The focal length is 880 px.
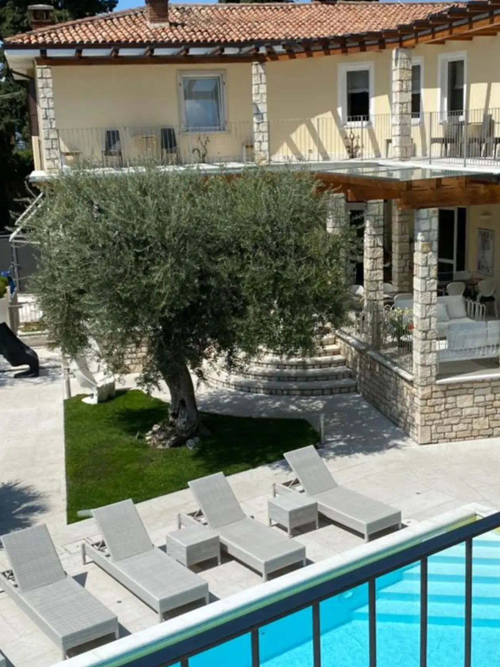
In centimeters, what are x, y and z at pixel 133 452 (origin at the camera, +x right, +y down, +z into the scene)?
(-221, 227, 1677)

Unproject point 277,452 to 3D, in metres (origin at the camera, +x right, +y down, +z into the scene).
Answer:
(0.53, 2.24, 16.58)

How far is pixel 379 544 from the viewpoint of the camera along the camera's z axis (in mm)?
12354

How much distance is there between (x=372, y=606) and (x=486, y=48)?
69.3 feet

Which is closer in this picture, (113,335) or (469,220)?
(113,335)

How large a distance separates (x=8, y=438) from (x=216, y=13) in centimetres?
1606

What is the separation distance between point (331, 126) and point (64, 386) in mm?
11107

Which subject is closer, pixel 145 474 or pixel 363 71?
pixel 145 474

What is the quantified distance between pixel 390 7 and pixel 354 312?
515 inches

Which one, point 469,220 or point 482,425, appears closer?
point 482,425

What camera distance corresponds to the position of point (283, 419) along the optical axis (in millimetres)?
18481

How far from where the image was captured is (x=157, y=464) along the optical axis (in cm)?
1614

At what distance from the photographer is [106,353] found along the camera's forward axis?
15.7 metres

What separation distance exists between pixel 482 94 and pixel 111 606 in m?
16.0

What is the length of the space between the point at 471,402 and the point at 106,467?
701 cm

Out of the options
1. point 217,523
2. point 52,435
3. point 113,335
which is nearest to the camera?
point 217,523

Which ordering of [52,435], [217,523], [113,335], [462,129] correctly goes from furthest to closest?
1. [462,129]
2. [52,435]
3. [113,335]
4. [217,523]

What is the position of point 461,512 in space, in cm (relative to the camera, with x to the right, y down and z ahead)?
(327, 276, 1349)

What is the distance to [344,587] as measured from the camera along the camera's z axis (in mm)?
2633

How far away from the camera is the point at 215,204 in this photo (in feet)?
52.1

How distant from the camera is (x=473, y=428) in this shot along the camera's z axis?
16948mm

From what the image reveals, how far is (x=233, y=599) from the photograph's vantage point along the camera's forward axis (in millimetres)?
11255

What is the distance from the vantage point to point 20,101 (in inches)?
1575
